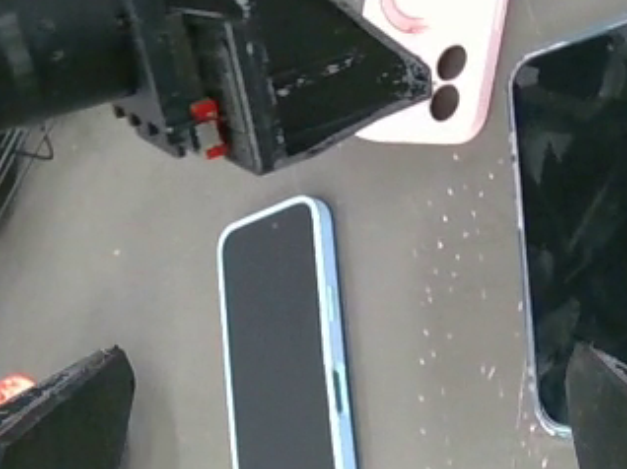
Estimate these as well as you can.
**Question:** What's the z-distance of the spot at pixel (209, 332) from the camera? Answer in a sentence.
**Answer:** The spot at pixel (209, 332) lies at roughly 44.0 centimeters from the camera.

**Question:** What's the depth to the spot at pixel (523, 335)? Answer in a sentence.
**Answer:** In this image, the depth of the spot at pixel (523, 335) is roughly 30.1 centimeters.

**Question:** Could you work out the distance between the spot at pixel (624, 194) and the spot at pixel (604, 215)? Answer in a sentence.
**Answer:** In the real scene, the spot at pixel (624, 194) and the spot at pixel (604, 215) are separated by 1.0 centimeters, point to point.

**Question:** Work out how far the spot at pixel (624, 194) is from the camera's viewpoint. Answer in a sentence.
**Answer:** Looking through the camera, the spot at pixel (624, 194) is about 26.8 centimeters away.

**Question:** In this picture, how far from the camera is the spot at pixel (592, 454)? Answer in a sentence.
**Answer:** The z-distance from the camera to the spot at pixel (592, 454) is 13.0 centimeters.

**Question:** Distance, the spot at pixel (592, 454) to the spot at pixel (209, 332)? Answer in a sentence.
**Answer:** A straight line from the spot at pixel (592, 454) to the spot at pixel (209, 332) would be 32.8 centimeters long.

**Question:** Quick sanity check: the spot at pixel (604, 215) more than 20 centimeters out from the camera?
**Answer:** yes

**Question:** Tell me the distance between the spot at pixel (211, 395) and the spot at pixel (523, 335). Answer in a sentence.
**Answer:** The distance of the spot at pixel (211, 395) from the spot at pixel (523, 335) is about 19.6 centimeters.

